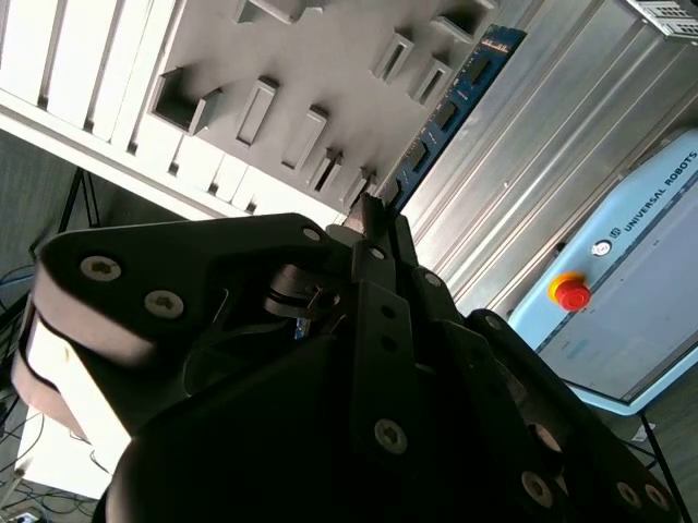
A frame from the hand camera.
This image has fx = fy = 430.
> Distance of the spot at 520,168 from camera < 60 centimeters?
Yes
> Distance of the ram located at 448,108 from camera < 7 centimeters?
No
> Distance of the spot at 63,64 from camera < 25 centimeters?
No
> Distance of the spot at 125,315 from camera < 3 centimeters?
No
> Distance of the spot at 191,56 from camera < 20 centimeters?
No
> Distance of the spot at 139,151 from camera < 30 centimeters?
No
